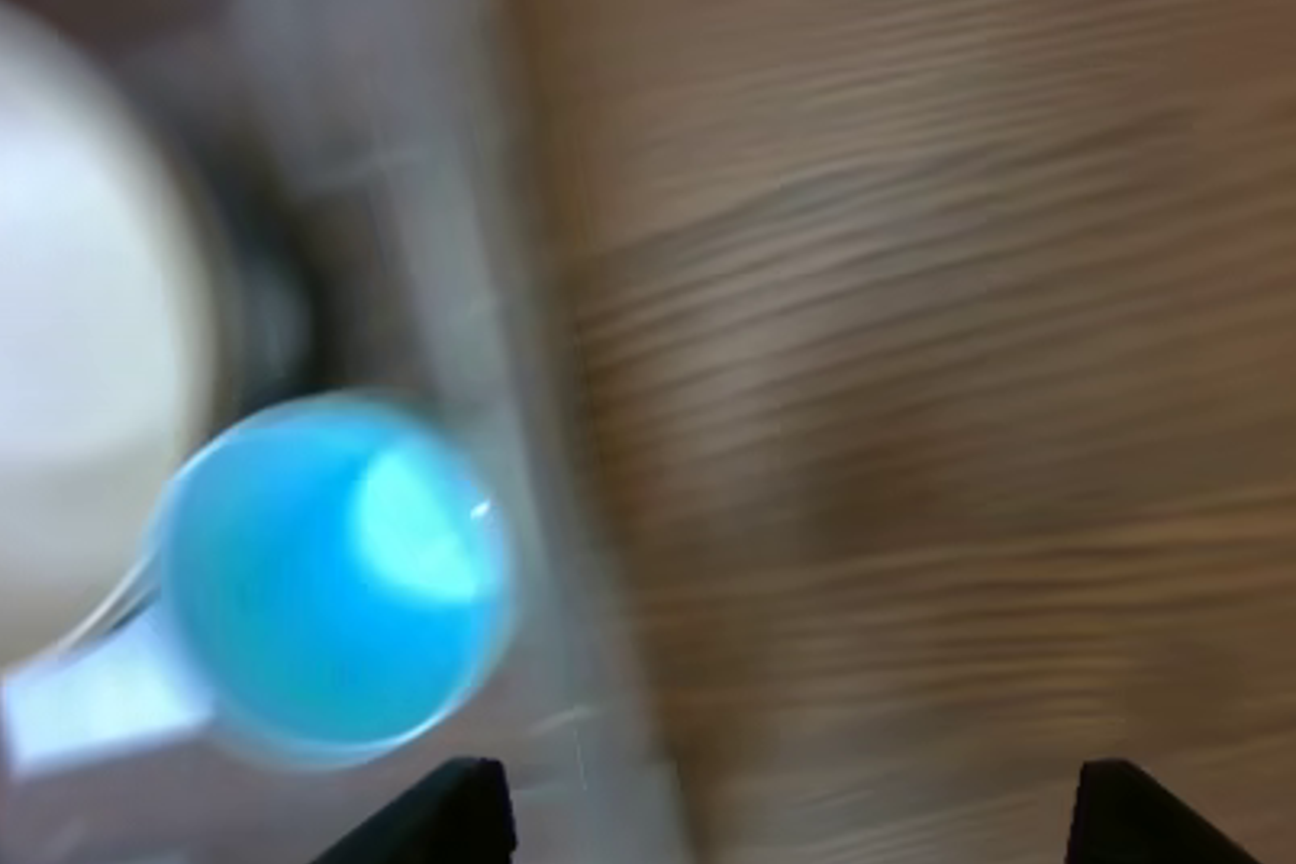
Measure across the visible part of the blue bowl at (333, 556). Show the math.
True span ≈ 7.8 cm
Edge pixels: (256, 415), (414, 733)
Span in the image = √((414 - 256)² + (733 - 415)²) = 355 px
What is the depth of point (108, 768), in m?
0.35
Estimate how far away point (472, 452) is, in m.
0.33
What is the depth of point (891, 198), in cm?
32.1
